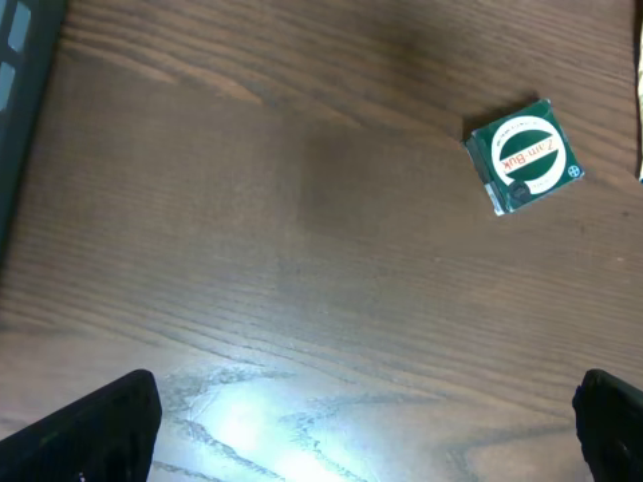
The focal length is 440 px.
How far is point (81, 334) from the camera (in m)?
0.289
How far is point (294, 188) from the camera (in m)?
0.310
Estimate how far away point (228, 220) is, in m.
0.304
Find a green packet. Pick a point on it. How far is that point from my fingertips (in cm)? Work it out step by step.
Where the fingertips would meet: pixel (359, 396), depth ≈ 9.5 cm
Green packet: pixel (523, 155), depth ≈ 30.5 cm
Ahead = object depth - fingertip depth = 30.5 - 9.5 = 21.0 cm
Right of the fingertips ≈ 11.3 cm
Down from the fingertips ≈ -9.4 cm
Straight-line distance = √(ahead² + right² + down²) = √(21.0² + 11.3² + (-9.4)²) = 25.6 cm
